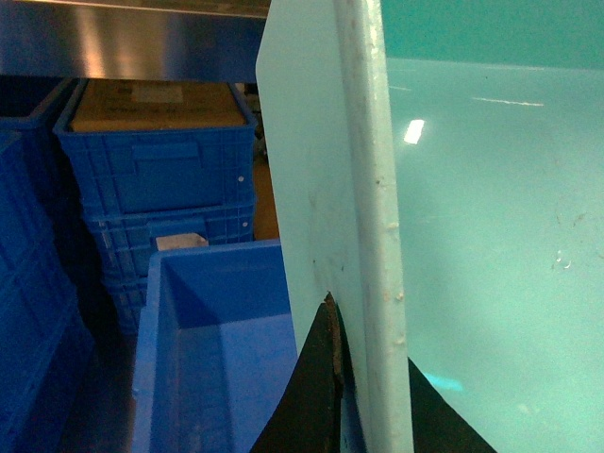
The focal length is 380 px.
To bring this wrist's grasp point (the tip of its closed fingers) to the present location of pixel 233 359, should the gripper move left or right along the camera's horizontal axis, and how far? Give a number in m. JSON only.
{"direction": "left", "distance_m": 0.139}

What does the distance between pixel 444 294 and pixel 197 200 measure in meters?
0.627

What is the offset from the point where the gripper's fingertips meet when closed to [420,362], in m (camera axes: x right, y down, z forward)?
(0.038, 0.032, 0.063)

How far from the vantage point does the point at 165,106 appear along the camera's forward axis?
73.2 cm

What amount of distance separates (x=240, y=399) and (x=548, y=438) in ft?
1.613

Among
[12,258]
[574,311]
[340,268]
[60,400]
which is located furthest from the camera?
[60,400]

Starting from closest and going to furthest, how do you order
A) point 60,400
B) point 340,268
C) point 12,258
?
1. point 340,268
2. point 12,258
3. point 60,400

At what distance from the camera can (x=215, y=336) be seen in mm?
671

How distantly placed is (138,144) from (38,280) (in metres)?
0.277

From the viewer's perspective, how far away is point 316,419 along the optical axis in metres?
0.064

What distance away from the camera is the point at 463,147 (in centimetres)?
18.0

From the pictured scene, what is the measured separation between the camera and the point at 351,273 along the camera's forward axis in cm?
7.4

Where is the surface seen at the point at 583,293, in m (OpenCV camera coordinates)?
(0.136, 0.029, 0.190)

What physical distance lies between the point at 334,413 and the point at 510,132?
17.6 centimetres

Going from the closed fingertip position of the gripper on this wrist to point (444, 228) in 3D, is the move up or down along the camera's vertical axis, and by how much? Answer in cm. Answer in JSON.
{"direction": "up", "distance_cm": 2.6}

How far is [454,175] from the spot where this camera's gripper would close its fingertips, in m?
0.108

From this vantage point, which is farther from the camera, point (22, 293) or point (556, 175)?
point (22, 293)

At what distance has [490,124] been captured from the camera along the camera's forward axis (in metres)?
0.187

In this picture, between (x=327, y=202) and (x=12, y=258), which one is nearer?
(x=327, y=202)

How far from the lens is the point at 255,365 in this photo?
63.0 cm

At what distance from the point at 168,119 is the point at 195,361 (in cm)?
42.6

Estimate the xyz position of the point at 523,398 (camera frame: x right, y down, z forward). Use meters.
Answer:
(0.095, 0.074, 0.172)

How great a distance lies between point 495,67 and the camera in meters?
0.190

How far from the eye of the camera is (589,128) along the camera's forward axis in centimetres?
20.2

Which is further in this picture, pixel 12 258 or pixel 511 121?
pixel 12 258

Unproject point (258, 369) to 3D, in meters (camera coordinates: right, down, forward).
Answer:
(-0.088, 0.219, 0.623)

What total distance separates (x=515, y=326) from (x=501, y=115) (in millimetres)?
103
